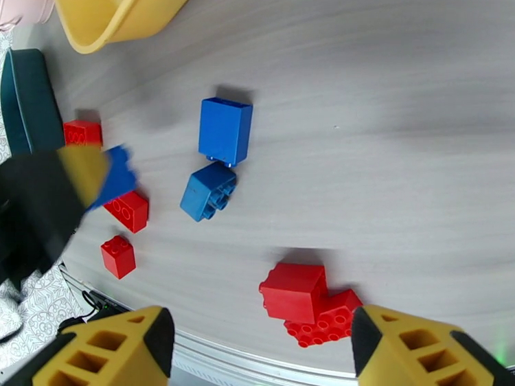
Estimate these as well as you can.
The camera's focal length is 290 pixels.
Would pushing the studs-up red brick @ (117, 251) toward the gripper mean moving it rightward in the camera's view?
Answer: yes
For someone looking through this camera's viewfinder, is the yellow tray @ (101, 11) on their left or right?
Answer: left
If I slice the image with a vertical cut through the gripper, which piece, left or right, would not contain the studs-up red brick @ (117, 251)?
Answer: right
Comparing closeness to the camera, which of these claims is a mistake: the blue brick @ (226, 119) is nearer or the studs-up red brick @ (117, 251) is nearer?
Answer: the studs-up red brick is nearer
